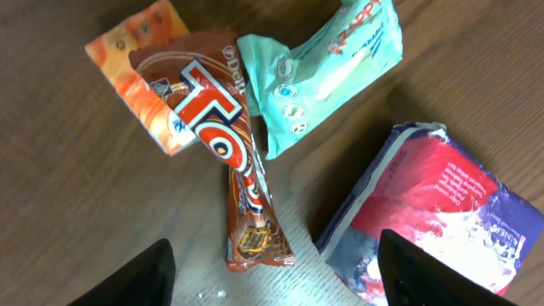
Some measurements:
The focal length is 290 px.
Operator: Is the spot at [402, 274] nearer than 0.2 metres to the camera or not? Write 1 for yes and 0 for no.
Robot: 1
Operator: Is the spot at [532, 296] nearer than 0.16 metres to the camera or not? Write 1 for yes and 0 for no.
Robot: 0
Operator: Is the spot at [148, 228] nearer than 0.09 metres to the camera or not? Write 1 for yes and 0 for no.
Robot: 0
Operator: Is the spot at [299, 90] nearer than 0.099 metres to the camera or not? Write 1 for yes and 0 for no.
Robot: 0
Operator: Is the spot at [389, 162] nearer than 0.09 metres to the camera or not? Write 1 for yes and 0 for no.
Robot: 0
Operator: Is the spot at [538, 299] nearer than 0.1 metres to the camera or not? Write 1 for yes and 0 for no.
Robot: 0
